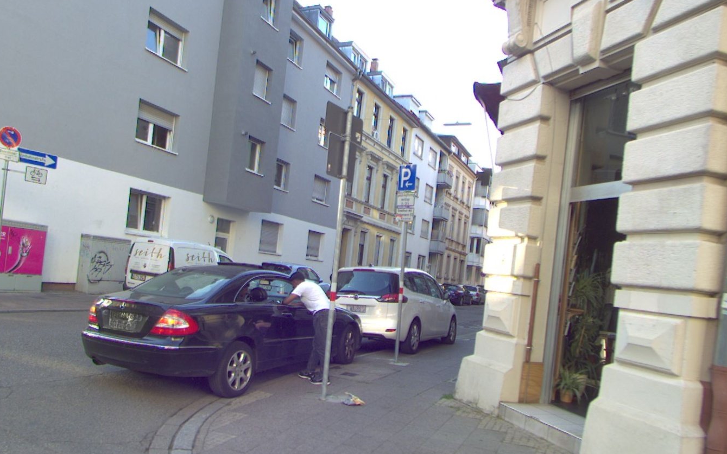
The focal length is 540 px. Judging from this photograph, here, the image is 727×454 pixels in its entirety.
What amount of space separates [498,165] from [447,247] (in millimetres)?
43014

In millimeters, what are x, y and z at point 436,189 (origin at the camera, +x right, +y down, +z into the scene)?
(5840, -2865, 44927)

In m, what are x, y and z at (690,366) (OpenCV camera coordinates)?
(2.38, 0.99, 4.07)

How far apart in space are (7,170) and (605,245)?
1304 cm

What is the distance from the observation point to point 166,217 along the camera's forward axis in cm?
1743

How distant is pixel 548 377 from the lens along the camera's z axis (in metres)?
5.83

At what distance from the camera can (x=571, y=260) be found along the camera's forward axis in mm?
6134

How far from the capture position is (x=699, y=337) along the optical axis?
4.10 meters

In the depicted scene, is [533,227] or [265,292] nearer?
[533,227]

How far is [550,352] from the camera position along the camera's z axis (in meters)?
5.85

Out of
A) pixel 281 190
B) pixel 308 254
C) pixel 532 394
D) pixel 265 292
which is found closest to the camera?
pixel 532 394

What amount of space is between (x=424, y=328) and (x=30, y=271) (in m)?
9.56

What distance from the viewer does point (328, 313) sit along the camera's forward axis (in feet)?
22.1

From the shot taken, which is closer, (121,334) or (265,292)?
(121,334)

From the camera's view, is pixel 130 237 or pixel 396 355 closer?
pixel 396 355

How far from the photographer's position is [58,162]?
11160 mm

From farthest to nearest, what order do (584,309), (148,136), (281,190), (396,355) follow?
(281,190) → (148,136) → (396,355) → (584,309)

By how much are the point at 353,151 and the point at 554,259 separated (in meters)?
2.51

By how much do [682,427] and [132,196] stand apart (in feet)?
51.5

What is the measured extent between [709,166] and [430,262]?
139 feet

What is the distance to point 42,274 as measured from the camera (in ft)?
41.9

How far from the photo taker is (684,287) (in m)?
4.14

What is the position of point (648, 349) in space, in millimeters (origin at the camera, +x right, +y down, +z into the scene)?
(2189, 916, 4284)
